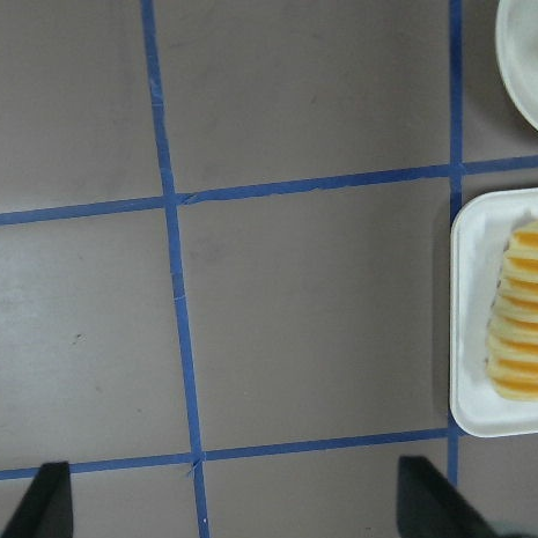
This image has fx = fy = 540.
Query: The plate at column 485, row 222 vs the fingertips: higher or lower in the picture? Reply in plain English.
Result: In the picture, the plate at column 485, row 222 appears higher than the fingertips.
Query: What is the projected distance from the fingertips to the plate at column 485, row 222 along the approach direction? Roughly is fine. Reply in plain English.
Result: The plate at column 485, row 222 is 30 cm ahead.
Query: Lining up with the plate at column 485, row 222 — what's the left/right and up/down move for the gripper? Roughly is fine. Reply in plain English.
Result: Translate 23 cm to the right and 7 cm up.
